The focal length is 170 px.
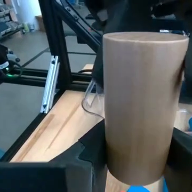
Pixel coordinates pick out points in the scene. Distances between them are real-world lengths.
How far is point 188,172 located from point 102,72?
5.6cm

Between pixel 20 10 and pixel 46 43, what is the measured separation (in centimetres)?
101.7

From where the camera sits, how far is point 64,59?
48.1 centimetres

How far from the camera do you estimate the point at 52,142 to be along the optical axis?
14.66 inches

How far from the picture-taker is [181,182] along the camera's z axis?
64mm

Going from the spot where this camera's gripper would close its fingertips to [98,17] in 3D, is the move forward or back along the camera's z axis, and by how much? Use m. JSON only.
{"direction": "forward", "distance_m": 0.052}

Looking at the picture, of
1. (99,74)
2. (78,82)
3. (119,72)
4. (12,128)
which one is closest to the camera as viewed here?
(119,72)

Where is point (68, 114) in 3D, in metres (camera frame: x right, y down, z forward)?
(-0.065, 0.045, 0.443)

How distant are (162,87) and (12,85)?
232.9 cm

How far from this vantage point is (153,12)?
0.413 ft

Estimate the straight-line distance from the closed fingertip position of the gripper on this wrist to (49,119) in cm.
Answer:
35.6

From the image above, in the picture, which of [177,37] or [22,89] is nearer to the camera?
[177,37]

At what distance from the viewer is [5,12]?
343.8 cm

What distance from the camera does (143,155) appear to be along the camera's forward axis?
0.232ft

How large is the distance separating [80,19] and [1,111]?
63.84 inches

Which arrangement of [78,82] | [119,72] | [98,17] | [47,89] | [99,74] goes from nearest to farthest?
[119,72], [99,74], [98,17], [47,89], [78,82]

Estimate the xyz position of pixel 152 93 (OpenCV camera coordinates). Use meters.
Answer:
(0.020, -0.001, 0.060)

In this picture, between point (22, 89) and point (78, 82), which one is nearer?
point (78, 82)

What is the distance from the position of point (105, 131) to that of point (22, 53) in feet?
10.55

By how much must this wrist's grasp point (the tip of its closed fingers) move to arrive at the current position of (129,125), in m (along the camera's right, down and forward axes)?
(-0.010, -0.007, -0.040)

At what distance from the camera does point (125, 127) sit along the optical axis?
0.225 feet

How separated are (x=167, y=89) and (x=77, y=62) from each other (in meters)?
2.52

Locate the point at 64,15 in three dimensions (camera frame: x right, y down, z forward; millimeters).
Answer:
(-71, -186, 408)

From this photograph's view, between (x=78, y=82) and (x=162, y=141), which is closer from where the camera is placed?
(x=162, y=141)

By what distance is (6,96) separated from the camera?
6.467 feet

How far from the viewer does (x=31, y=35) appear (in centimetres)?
381.0

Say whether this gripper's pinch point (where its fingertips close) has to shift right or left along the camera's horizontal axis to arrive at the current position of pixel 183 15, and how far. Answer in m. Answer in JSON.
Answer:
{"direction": "right", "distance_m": 0.042}
